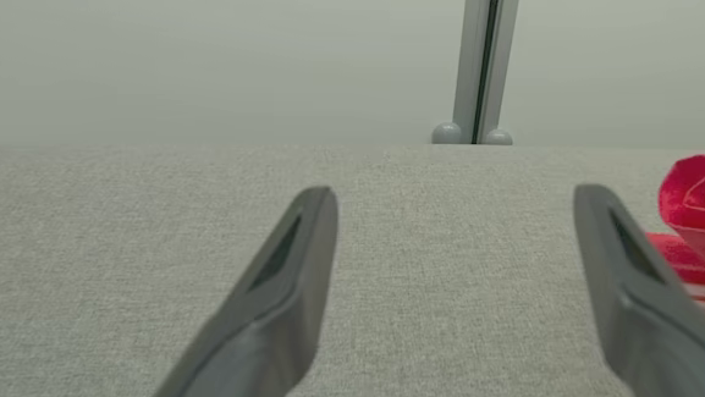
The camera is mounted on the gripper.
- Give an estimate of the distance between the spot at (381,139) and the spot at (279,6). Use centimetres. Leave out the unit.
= 20.9
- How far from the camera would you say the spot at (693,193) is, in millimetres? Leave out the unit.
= 235
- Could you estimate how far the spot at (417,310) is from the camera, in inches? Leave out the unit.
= 11.3
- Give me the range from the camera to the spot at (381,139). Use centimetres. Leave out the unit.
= 79.1
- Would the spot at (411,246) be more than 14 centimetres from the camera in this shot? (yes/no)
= Yes.
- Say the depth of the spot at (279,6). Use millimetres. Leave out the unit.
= 699
